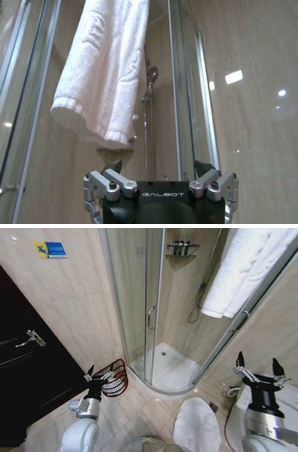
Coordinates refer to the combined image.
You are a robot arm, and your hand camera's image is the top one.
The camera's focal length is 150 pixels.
From the viewpoint of this shot, is pixel [66, 74] under 23 in away? Answer in JSON. Answer: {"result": true}
Which of the hem at pixel [89, 123] and pixel [89, 161] is at the front, depth-wise? Answer in JSON. Answer: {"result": "hem at pixel [89, 123]"}
Is it pixel [122, 101] or pixel [151, 94] that's farther from the camera? Answer in JSON. Answer: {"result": "pixel [151, 94]"}
